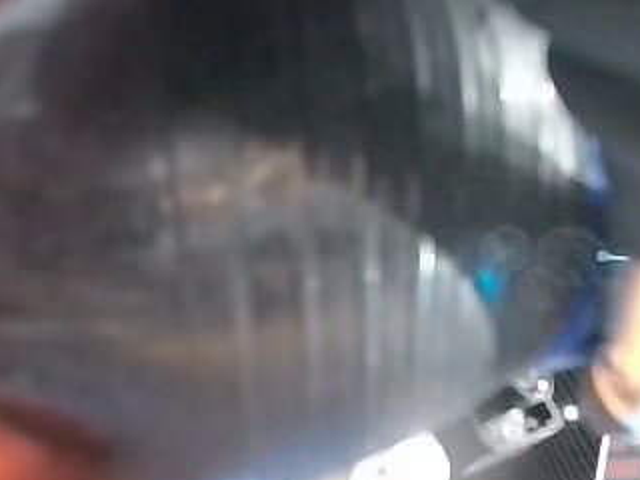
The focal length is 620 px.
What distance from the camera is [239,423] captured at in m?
0.072

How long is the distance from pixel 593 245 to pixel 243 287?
1.85 inches

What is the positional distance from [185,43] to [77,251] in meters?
0.025

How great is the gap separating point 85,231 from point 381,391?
0.037m

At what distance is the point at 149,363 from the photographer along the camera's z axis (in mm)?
69

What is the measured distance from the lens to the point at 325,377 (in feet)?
0.232

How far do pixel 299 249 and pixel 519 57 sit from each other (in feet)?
0.114

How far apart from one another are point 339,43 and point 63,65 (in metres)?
0.029

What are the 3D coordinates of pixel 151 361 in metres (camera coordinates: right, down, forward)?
(-0.018, 0.013, 0.069)

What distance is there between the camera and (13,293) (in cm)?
6.6

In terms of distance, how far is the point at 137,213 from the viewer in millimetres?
66

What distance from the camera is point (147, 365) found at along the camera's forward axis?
0.226 feet

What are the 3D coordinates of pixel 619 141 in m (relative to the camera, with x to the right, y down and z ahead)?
(0.029, -0.010, 0.059)

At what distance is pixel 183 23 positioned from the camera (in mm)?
70

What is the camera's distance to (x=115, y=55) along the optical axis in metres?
0.068

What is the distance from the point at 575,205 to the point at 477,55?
0.077ft

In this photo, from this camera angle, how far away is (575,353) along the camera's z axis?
8.5 centimetres

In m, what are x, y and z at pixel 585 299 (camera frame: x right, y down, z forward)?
(0.036, 0.008, 0.083)
